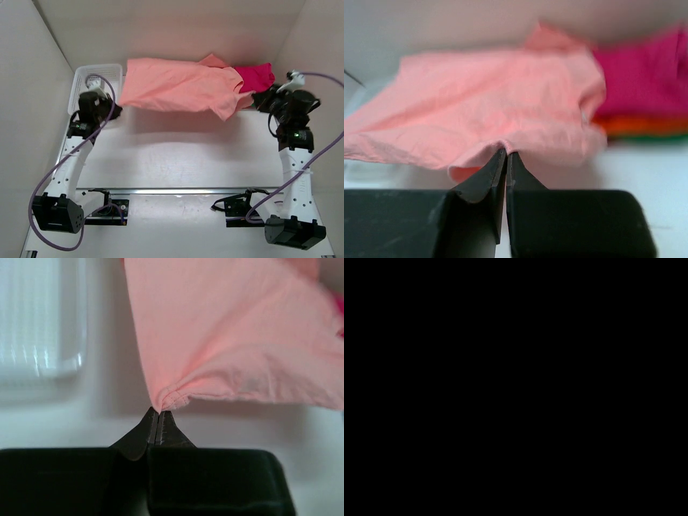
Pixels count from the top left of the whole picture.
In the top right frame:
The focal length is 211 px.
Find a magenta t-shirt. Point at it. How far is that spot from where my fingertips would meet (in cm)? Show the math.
Where the fingertips would meet: pixel (507, 155), depth: about 14.9 cm
Magenta t-shirt: pixel (645, 78), depth: about 39.7 cm
Ahead = object depth - fingertip depth = 39.7 - 14.9 = 24.8 cm
Right of the fingertips: about 25.2 cm
Down from the fingertips: about -12.0 cm
Straight-line distance = sqrt(ahead^2 + right^2 + down^2) = sqrt(24.8^2 + 25.2^2 + (-12.0)^2) = 37.3 cm
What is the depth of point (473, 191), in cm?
7.6
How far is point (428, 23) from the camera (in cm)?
58.7
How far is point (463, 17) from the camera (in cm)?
56.3
